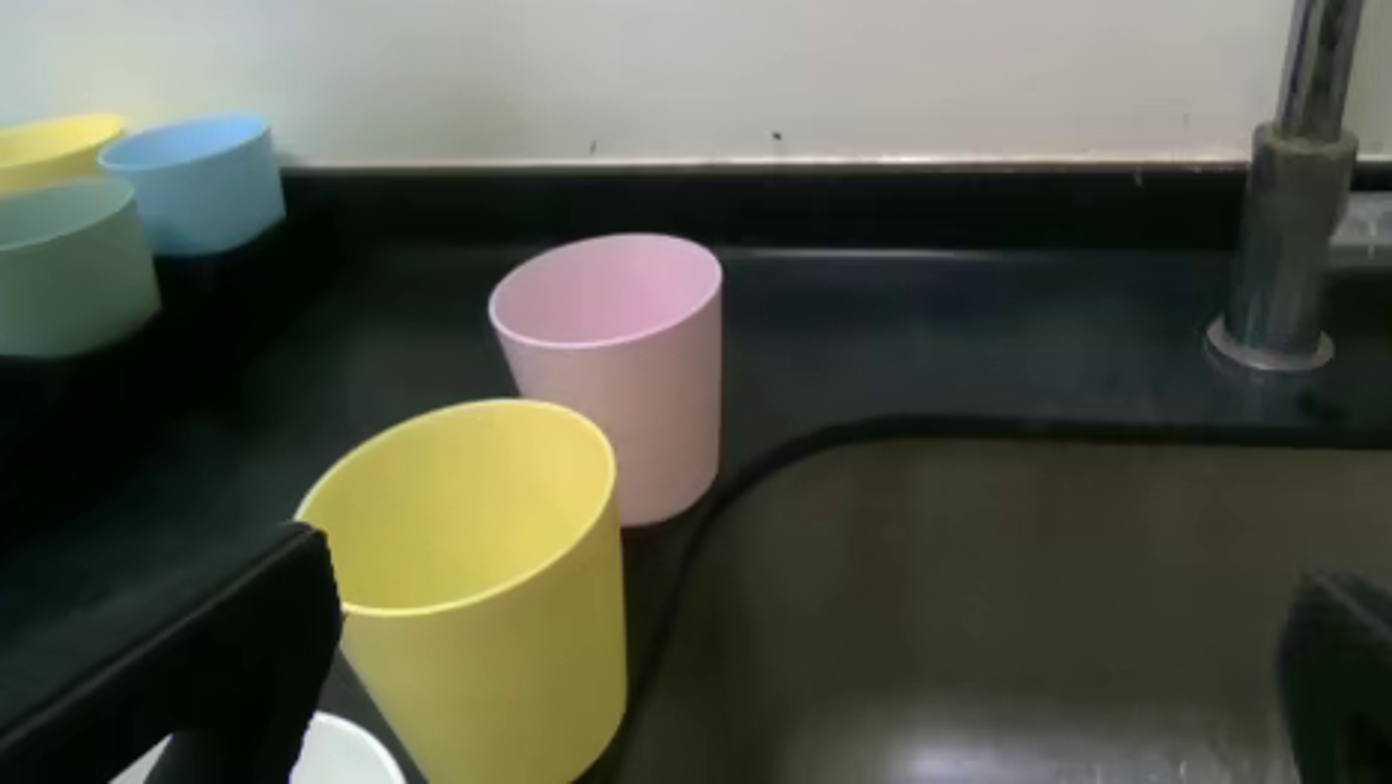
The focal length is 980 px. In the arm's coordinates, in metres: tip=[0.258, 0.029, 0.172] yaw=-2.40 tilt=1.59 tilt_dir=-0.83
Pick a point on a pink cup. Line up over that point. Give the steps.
Pink cup: at (615, 368)
Spot straight below the gripper: below the picture
Error right in the picture ~ -0.071 m
Error up in the picture ~ 0.179 m
Picture right, in the arm's axes = (cos(yaw), sin(yaw)) = (cos(-2.40), sin(-2.40)) = (-0.737, -0.675)
Picture up, in the arm's axes = (-sin(yaw), cos(yaw)) = (0.675, -0.737)
Move = error right * picture right + error up * picture up = -0.071 * (-0.737, -0.675) + 0.179 * (0.675, -0.737) = (0.173, -0.084) m
New position = tip + move = (0.258, 0.029) + (0.173, -0.084) = (0.431, -0.055) m
Length of the move = sqrt(0.173**2 + (-0.084)**2) = 0.192 m
Lined up to begin with (within 0.02 m)? 0.192 >= 0.02, so no
